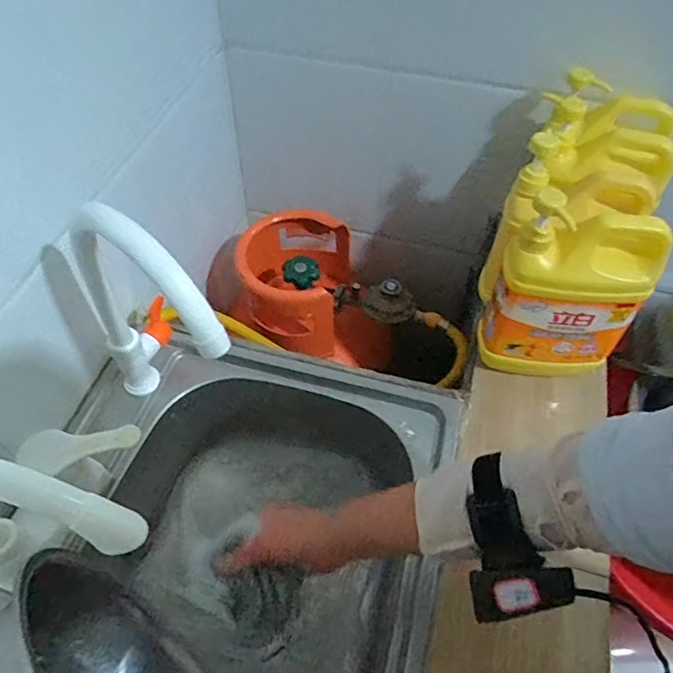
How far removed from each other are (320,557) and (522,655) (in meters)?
0.224

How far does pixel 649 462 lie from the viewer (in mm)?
306

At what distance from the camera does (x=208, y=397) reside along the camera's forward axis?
0.729m

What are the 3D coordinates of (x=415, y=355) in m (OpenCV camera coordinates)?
(0.122, 0.029, 0.831)

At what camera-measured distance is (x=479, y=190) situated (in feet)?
2.746

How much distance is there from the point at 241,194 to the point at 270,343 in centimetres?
32.6

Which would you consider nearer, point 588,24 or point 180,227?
point 588,24

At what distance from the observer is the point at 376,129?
818 mm

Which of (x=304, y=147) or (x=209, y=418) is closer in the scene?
(x=209, y=418)

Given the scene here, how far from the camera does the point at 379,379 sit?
2.132 ft

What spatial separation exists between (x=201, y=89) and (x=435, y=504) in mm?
685

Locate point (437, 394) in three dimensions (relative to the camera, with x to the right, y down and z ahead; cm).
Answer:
(12.0, 6.9, 63.9)

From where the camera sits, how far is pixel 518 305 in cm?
56.5

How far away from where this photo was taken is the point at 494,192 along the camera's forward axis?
2.725 feet

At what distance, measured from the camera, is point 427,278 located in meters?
1.013

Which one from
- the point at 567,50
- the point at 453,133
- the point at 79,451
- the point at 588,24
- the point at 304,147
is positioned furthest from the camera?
the point at 304,147

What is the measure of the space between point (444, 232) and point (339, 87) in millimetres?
296

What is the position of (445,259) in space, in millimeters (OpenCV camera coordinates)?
(197, -139, 969)

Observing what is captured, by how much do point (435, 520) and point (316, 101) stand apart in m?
0.644

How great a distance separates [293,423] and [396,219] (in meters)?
0.411

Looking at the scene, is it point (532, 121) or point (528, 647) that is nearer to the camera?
point (528, 647)

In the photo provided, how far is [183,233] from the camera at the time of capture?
962mm

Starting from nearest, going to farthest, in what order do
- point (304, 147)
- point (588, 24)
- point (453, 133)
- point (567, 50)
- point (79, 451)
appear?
1. point (79, 451)
2. point (588, 24)
3. point (567, 50)
4. point (453, 133)
5. point (304, 147)
